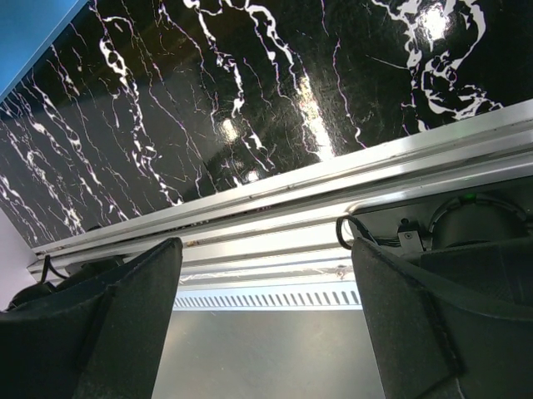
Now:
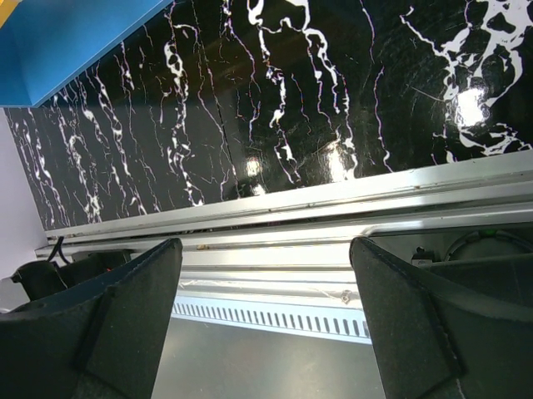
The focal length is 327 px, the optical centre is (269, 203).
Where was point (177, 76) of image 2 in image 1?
[122, 75]
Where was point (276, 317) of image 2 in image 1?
[278, 298]
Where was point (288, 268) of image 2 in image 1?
[280, 252]
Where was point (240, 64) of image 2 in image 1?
[186, 54]
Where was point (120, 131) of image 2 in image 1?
[78, 141]
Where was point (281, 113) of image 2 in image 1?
[241, 101]
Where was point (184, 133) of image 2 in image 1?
[145, 135]
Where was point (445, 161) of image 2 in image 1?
[417, 131]
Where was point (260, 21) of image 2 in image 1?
[196, 3]
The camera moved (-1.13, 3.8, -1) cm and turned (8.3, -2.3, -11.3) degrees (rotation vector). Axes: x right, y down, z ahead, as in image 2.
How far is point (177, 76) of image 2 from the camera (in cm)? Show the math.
Match in image 1: (122, 75)
Lens distortion: small
Corrected for the turn = (122, 75) rotated by (-8.3, 2.3, 11.3) degrees = (166, 105)
Disparity in y = 105 - 76 = 29 px
Pixels from centre = 105 - 203 = -98 px
Depth = (focal length * move down - pixels from centre * move ahead) / disparity = (327 * 3.8 - (-98) * (-1)) / 29 = (1242.6 - 98) / 29 = 1144.6 / 29 = 39.5 cm
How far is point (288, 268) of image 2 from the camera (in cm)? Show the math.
Match in image 1: (280, 252)
Lens distortion: small
Corrected for the turn = (280, 252) rotated by (-8.3, 2.3, 11.3) degrees = (279, 304)
Disparity in y = 304 - 268 = 36 px
Pixels from centre = 304 - 203 = 101 px
Depth = (focal length * move down - pixels from centre * move ahead) / disparity = (327 * 3.8 - 101 * (-1)) / 36 = (1242.6 - (-101)) / 36 = 1343.6 / 36 = 37.3 cm
